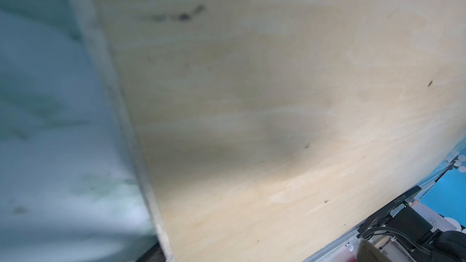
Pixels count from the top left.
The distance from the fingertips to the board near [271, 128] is 59 millimeters.
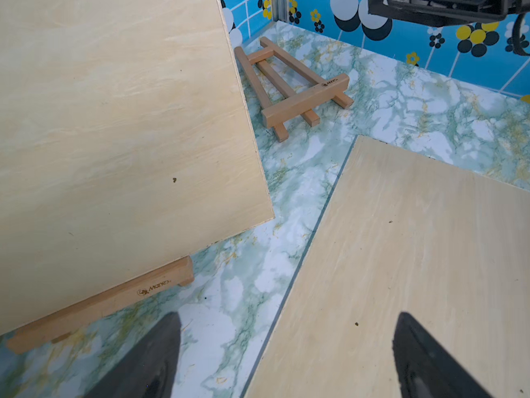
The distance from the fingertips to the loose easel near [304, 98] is 448 millimeters.
